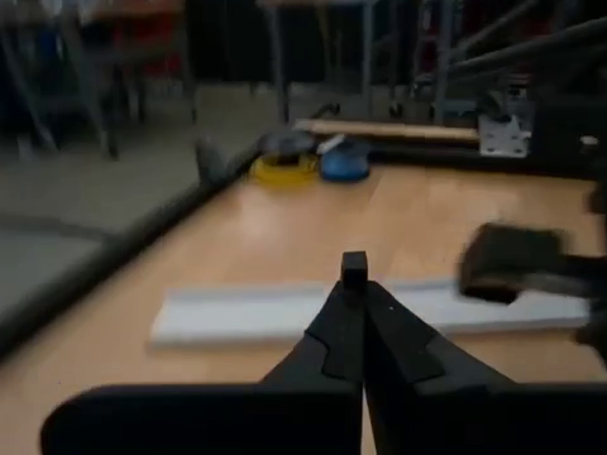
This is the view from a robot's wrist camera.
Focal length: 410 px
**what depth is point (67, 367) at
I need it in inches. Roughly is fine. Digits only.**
10

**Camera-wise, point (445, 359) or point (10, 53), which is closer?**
point (445, 359)

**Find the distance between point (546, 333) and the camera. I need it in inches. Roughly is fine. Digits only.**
10

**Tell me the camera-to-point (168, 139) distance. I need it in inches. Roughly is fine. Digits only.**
129

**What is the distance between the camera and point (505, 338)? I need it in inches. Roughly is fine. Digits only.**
10

